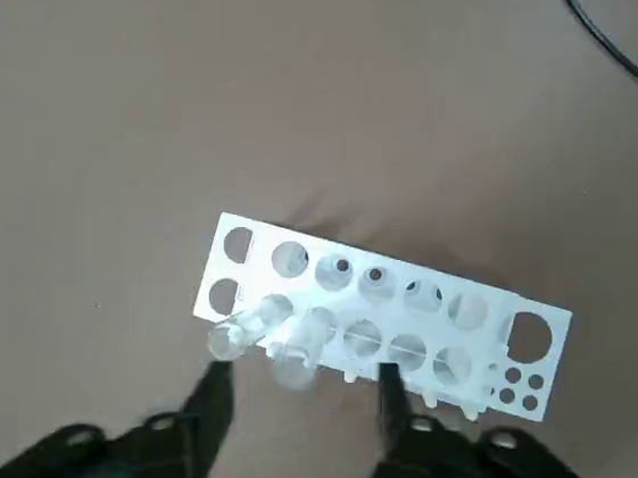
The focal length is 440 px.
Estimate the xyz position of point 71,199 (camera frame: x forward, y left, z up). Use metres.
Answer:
(0.396, 0.221, 0.035)

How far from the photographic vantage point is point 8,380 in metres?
0.40

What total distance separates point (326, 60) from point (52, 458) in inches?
13.67

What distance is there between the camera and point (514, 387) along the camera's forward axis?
10.18 inches

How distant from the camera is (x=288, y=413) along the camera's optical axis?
0.37 m

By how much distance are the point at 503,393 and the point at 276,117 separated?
0.27 metres

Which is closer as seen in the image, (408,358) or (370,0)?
(408,358)

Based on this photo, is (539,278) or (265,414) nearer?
(539,278)

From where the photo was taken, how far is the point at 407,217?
362 millimetres

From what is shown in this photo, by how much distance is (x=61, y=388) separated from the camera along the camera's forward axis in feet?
1.29

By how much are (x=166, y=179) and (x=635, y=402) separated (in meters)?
0.43

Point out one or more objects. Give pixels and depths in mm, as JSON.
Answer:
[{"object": "rack", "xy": [378, 318], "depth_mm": 268}]

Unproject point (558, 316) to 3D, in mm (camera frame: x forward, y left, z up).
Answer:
(257, -142, -46)

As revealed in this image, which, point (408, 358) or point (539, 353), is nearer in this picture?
point (408, 358)

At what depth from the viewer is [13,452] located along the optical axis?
15.61 inches

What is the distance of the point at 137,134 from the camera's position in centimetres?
39.0

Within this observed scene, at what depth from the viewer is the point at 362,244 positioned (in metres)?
0.37

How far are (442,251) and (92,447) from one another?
302 millimetres
